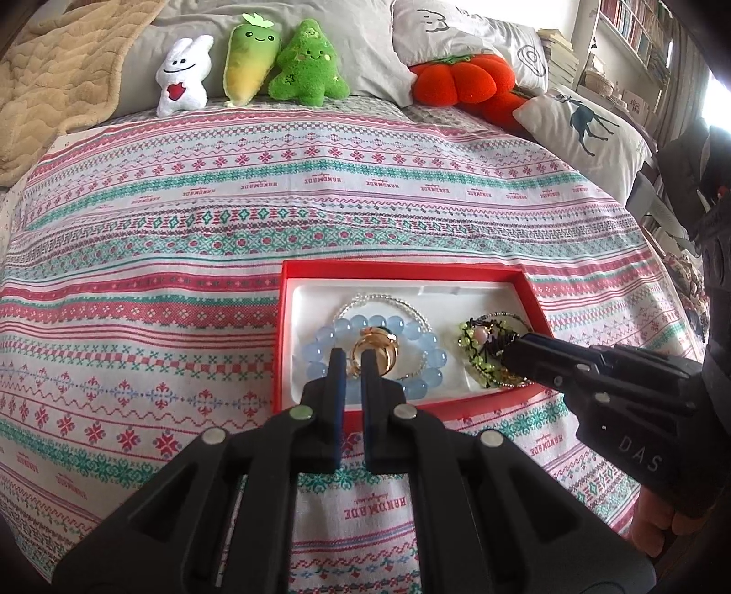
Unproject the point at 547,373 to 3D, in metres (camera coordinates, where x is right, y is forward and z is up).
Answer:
(0.093, 0.107, -0.041)

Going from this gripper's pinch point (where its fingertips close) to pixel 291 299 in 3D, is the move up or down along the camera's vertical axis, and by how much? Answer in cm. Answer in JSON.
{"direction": "up", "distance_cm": 2.9}

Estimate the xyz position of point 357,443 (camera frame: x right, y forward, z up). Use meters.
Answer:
(0.002, 0.156, -0.096)

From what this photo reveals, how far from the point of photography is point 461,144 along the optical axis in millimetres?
396

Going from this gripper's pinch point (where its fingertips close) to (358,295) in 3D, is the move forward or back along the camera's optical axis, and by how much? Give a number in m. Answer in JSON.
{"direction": "forward", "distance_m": 0.048}

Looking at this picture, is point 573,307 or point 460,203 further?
point 460,203

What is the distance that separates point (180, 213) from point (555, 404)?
0.381 m

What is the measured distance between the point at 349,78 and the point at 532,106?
1.643ft

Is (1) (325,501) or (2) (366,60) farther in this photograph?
(2) (366,60)

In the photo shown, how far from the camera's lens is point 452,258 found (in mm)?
251

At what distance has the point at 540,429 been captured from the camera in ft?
0.548

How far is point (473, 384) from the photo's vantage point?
15.4cm

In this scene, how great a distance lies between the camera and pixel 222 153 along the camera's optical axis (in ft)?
0.965

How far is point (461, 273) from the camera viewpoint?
0.190 meters

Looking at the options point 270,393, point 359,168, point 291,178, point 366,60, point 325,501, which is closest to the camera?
point 325,501

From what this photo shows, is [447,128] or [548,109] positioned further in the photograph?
[548,109]

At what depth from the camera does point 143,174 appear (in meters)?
0.260

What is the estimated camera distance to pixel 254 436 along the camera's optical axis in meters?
0.070

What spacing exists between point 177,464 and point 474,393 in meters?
0.154

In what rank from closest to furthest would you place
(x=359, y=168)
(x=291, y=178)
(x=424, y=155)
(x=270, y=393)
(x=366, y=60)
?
(x=270, y=393), (x=291, y=178), (x=359, y=168), (x=424, y=155), (x=366, y=60)

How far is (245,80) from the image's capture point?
400 millimetres

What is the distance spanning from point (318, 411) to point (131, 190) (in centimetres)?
35.3

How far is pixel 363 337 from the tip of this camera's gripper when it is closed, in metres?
0.021

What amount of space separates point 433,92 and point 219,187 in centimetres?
62.8

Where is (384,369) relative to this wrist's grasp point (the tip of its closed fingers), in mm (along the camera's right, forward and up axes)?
(17, 18, -9)

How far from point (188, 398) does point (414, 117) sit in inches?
29.28

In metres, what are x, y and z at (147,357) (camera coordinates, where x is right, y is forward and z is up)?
(-0.141, 0.151, -0.048)
